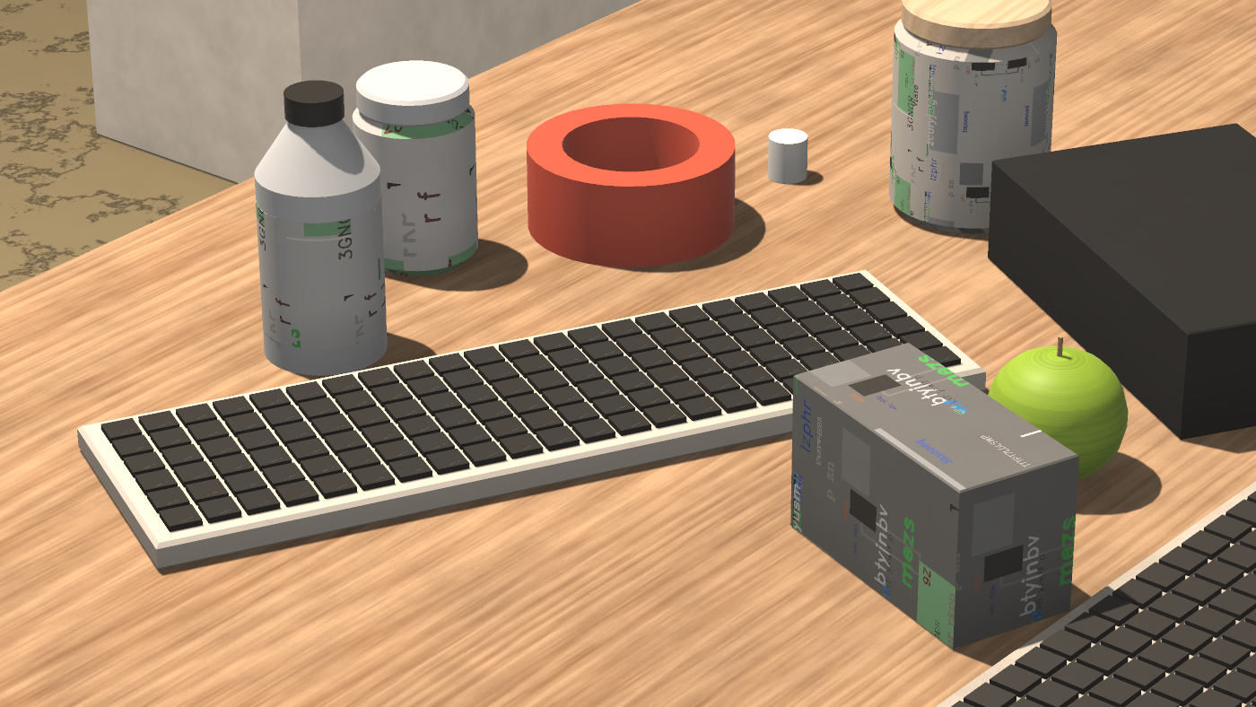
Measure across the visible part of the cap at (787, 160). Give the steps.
Real size ≈ 3.1 cm
Opposite edges: (787, 128), (787, 183)
Apparent size = 183 - 128 = 55 px
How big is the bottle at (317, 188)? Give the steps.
Real size ≈ 15.1 cm
Opposite edges: (312, 80), (327, 374)
Apparent size = √((327 - 312)² + (374 - 80)²) = 294 px
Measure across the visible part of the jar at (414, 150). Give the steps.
Real size ≈ 11.5 cm
Opposite edges: (412, 61), (417, 275)
Apparent size = √((417 - 412)² + (275 - 61)²) = 214 px
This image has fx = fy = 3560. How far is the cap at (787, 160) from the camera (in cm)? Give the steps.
Distance from the camera = focal length × real size / apparent size = 3560 × 3.1 / 55 = 200.7 cm
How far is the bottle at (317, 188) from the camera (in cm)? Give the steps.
Distance from the camera = focal length × real size / apparent size = 3560 × 15.1 / 294 = 182.8 cm
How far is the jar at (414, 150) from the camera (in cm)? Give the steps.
Distance from the camera = focal length × real size / apparent size = 3560 × 11.5 / 214 = 191.3 cm
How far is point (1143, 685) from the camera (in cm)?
151.8
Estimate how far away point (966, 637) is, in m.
1.58
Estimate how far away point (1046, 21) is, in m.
1.93
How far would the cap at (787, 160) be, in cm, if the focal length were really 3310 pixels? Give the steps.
Distance from the camera = focal length × real size / apparent size = 3310 × 3.1 / 55 = 186.6 cm
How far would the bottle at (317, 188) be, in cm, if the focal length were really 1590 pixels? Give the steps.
Distance from the camera = focal length × real size / apparent size = 1590 × 15.1 / 294 = 81.7 cm
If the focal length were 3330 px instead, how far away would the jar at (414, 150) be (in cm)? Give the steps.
Distance from the camera = focal length × real size / apparent size = 3330 × 11.5 / 214 = 178.9 cm
